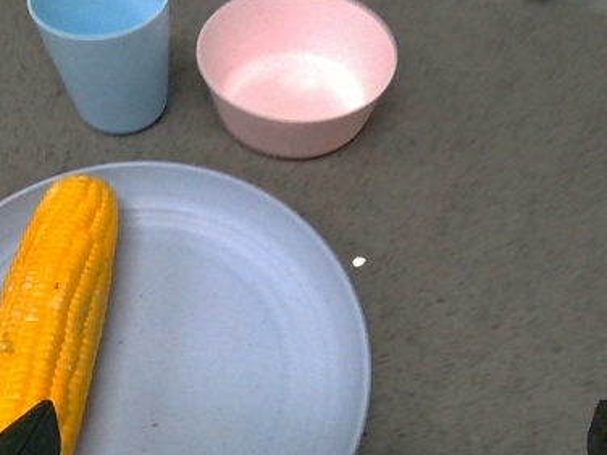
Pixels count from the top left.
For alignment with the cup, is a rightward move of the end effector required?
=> No
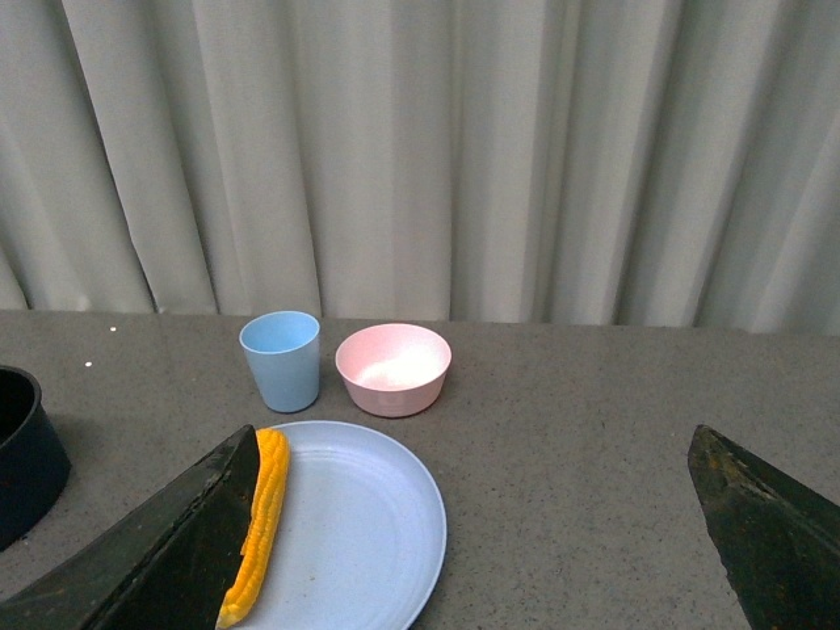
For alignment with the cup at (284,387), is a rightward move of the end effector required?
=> No
